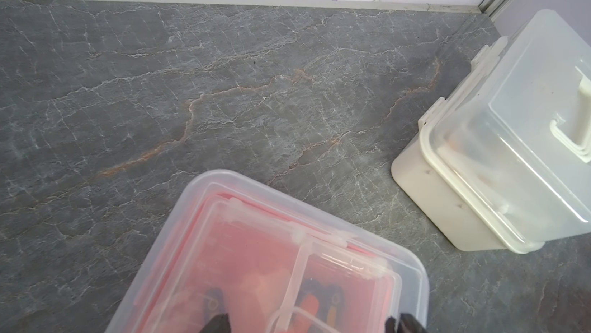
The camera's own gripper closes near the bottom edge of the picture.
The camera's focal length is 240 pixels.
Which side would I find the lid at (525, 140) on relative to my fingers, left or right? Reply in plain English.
To grasp the lid at (525, 140), the jaws have to slide right.
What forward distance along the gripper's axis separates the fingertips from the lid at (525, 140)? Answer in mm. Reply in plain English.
Counting only the direction the gripper points, the lid at (525, 140) is ahead of the jaw tips by 128 mm.
